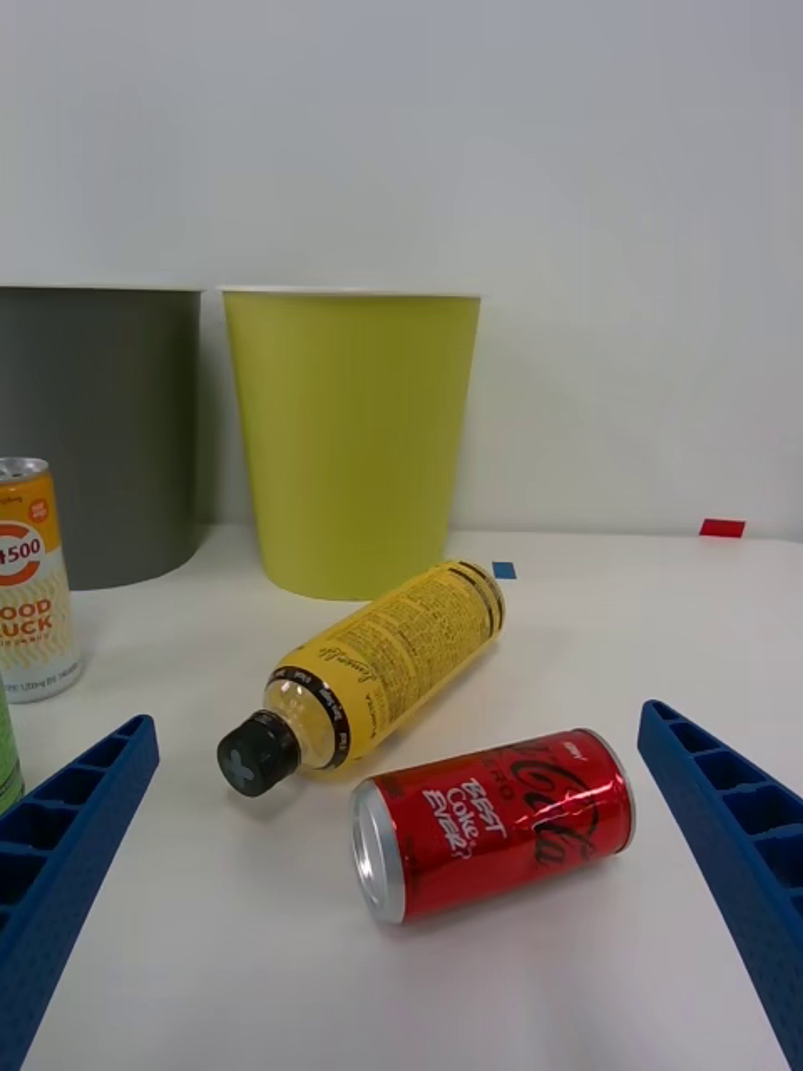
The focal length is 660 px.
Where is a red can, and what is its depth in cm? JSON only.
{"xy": [492, 824], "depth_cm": 24.0}
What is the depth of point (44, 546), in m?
0.357
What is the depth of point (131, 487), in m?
0.507
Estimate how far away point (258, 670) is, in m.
0.419
